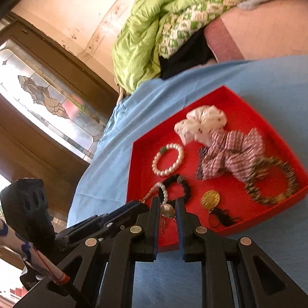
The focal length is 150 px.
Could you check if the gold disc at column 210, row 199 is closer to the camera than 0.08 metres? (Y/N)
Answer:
N.
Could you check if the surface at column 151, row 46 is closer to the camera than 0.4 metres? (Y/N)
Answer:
N.
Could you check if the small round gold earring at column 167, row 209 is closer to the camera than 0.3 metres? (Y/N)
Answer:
Y.
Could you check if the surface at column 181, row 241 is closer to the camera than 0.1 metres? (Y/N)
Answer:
Y.
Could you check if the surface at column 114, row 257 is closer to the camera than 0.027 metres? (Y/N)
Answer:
N.
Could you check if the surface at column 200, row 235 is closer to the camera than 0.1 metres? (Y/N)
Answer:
Y.
